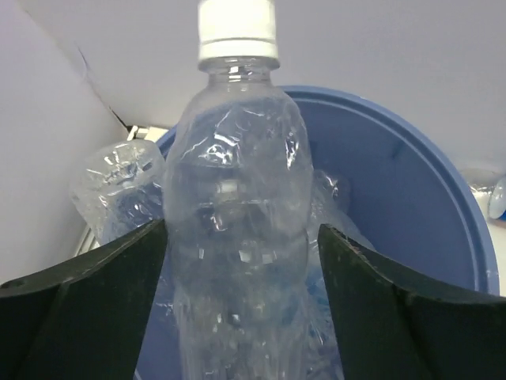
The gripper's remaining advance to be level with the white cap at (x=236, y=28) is 1.9 in.
